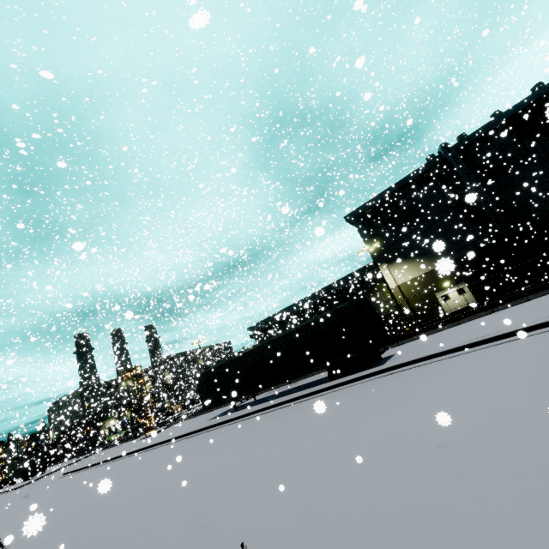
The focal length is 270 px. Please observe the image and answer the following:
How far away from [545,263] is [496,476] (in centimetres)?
3157

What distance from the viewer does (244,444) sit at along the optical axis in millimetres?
10727

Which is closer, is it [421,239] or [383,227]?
[421,239]

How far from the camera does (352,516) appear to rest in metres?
3.94

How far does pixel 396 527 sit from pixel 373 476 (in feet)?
4.56

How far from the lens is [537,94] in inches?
1004

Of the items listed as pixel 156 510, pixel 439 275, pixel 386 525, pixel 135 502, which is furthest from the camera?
pixel 439 275

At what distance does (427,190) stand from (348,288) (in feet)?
61.6

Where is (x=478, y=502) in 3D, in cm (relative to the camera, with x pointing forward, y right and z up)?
(327, 243, -272)

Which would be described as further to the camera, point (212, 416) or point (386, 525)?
point (212, 416)

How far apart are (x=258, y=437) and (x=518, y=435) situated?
9.00 metres

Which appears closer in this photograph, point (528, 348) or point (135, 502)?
point (528, 348)

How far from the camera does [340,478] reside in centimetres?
516

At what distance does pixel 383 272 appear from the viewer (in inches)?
1303

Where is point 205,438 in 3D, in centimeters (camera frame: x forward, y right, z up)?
(1574, -396, -942)

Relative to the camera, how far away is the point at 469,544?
110 inches

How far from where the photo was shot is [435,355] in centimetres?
1160

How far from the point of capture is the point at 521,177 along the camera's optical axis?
2672 cm

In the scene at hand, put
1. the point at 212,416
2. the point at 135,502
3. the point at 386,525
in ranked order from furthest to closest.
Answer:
the point at 212,416 > the point at 135,502 > the point at 386,525

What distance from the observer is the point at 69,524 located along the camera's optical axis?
9641 millimetres

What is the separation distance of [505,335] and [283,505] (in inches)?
390

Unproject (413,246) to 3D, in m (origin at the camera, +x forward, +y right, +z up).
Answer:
(31.81, 16.15, 3.23)

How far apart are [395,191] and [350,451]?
32.4 metres
